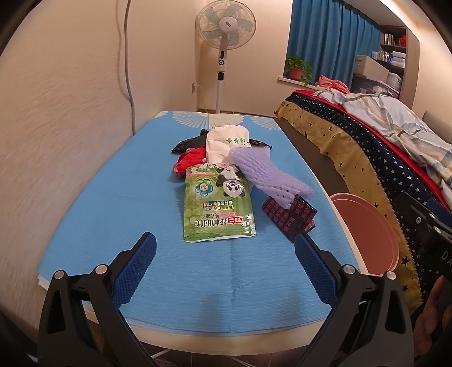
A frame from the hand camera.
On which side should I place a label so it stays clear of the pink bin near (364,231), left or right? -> left
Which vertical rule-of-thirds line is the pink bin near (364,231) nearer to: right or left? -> right
